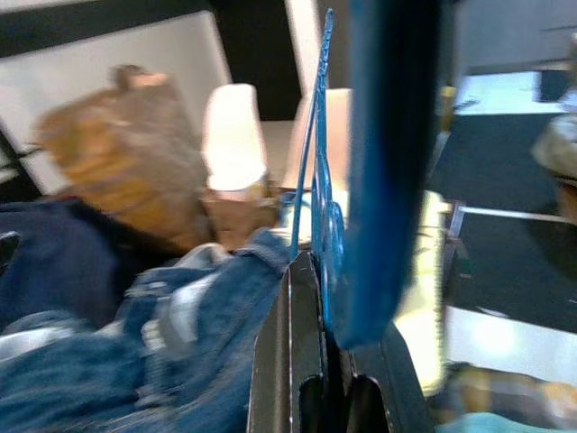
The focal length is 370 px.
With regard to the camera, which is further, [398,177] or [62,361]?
[62,361]

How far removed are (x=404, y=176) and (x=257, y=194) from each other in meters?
0.537

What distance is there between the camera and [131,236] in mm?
573

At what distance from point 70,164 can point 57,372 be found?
0.324 metres

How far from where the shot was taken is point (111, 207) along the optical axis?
53.7 cm

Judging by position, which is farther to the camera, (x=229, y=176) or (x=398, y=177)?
(x=229, y=176)

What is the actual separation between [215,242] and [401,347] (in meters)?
0.574

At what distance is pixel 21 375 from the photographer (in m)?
0.264

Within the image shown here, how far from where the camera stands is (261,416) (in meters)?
0.062

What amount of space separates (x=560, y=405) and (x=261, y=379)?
1.642 feet

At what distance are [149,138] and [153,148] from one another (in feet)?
0.053

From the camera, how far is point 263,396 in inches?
2.54

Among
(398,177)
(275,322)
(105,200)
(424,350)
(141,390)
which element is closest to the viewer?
(398,177)

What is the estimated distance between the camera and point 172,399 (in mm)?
262

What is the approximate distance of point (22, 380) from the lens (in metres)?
0.261

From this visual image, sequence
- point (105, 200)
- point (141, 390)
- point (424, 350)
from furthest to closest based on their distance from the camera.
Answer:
point (105, 200) → point (424, 350) → point (141, 390)

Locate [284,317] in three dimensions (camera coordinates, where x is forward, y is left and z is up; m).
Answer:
(0.077, 0.000, -0.023)

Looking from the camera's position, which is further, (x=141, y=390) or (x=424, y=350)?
(x=424, y=350)

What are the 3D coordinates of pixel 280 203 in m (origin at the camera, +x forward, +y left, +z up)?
(0.627, 0.010, 0.011)

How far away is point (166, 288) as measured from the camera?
38.7cm

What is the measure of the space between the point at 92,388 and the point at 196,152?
1.471 feet

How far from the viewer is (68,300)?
435 mm

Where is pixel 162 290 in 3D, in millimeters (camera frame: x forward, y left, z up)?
(384, 130, -84)
